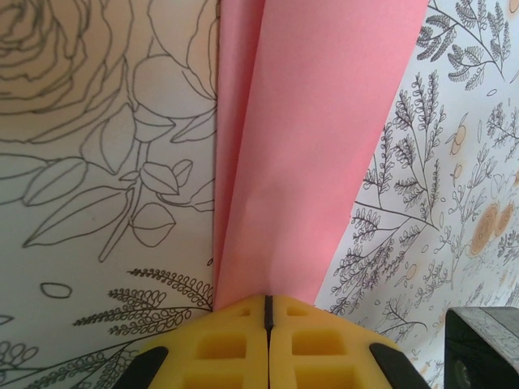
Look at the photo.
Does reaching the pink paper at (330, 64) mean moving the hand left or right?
right

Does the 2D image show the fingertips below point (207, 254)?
yes

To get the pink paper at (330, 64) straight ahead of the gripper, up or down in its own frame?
up

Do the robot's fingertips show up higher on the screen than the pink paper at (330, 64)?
no

